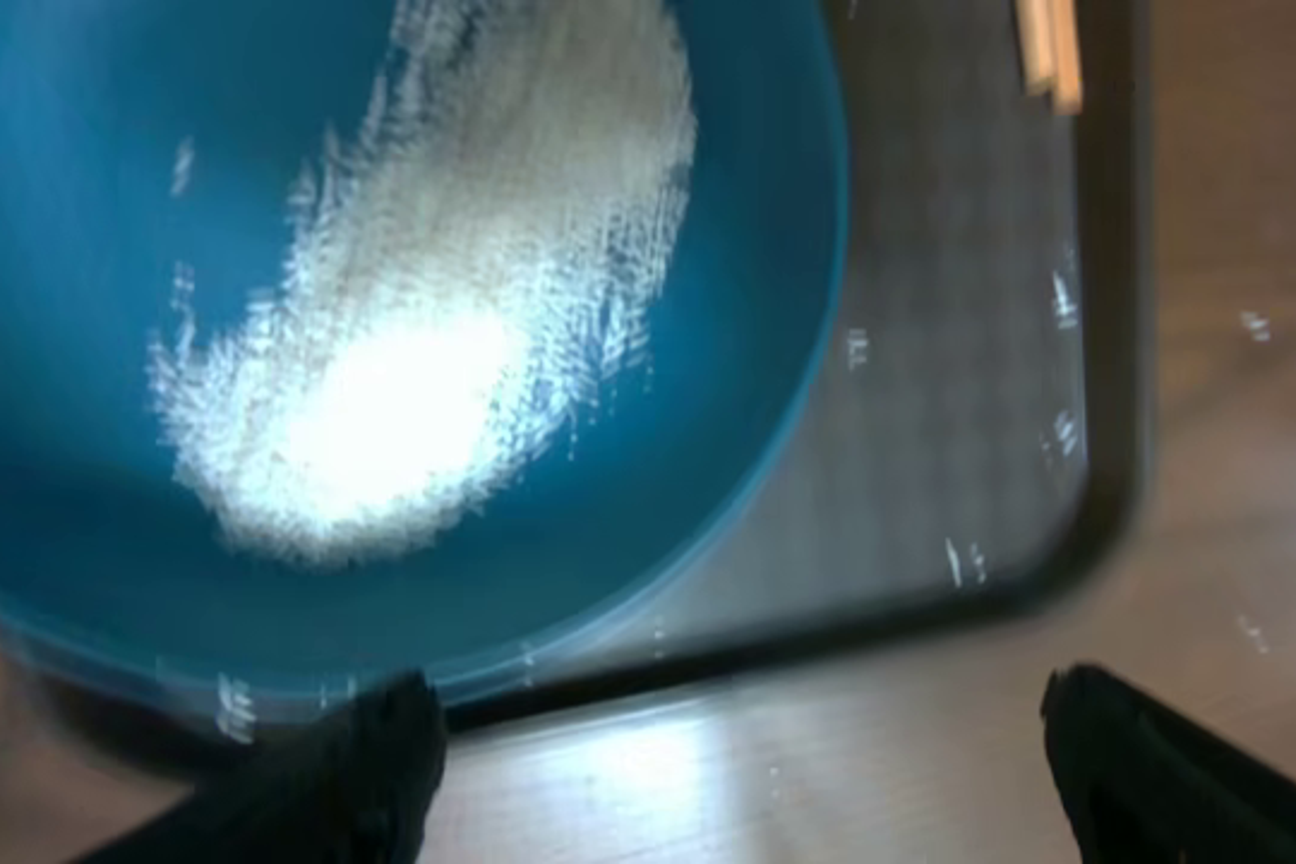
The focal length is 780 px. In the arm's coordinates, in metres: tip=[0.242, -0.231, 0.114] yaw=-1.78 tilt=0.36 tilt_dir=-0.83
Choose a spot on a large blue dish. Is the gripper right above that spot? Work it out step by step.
Large blue dish: at (104, 80)
Where the gripper would land: (652, 521)
Gap right in the image ≈ -0.115 m
Gap up in the image ≈ 0.096 m
Image right, in the arm's axes = (cos(yaw), sin(yaw)) = (cos(-1.78), sin(-1.78)) = (-0.208, -0.978)
Image up, in the arm's axes = (-sin(yaw), cos(yaw)) = (0.978, -0.208)
Move = gap right × image right + gap up × image up = -0.115 × (-0.208, -0.978) + 0.096 × (0.978, -0.208) = (0.118, 0.093) m
Goal = tip + move = (0.242, -0.231) + (0.118, 0.093) = (0.360, -0.138) m
Length of the move = √(0.118² + 0.093²) = 0.150 m
Lined up (within 0.02 m)? 0.150 ≥ 0.02, so no
